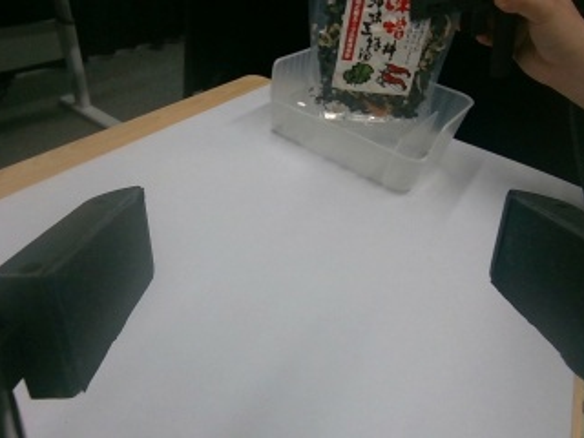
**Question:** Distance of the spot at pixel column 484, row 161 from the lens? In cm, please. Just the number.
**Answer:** 57.4

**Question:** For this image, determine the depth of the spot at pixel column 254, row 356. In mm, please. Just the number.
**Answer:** 287

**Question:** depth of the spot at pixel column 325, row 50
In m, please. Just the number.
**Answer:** 0.455

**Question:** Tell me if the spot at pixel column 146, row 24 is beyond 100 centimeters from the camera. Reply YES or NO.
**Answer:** YES.

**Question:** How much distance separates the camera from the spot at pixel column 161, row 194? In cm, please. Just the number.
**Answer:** 41.7

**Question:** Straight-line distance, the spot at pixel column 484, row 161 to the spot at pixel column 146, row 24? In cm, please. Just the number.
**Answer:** 245.0

